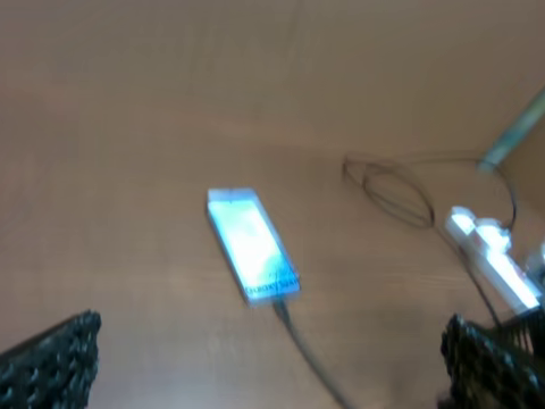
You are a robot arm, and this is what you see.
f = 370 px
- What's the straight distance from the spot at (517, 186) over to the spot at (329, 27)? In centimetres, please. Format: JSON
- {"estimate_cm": 68.8}
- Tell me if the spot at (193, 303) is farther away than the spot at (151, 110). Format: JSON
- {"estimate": false}
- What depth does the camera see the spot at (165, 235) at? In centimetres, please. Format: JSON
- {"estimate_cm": 43.5}
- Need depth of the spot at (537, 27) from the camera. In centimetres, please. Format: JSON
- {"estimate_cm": 76.6}
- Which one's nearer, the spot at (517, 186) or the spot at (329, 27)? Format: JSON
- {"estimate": "spot at (329, 27)"}
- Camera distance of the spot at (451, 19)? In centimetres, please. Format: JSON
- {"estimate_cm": 70.4}
